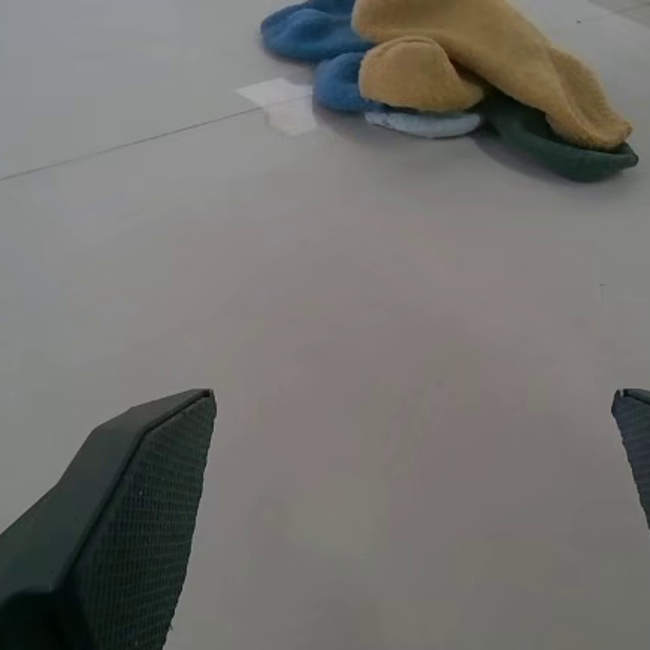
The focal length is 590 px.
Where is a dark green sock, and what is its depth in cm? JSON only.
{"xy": [517, 123], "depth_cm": 31.2}
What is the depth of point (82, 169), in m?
0.27
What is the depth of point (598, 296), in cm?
24.5
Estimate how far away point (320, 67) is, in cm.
34.7
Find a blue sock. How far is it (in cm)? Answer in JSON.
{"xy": [311, 30], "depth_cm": 36.7}
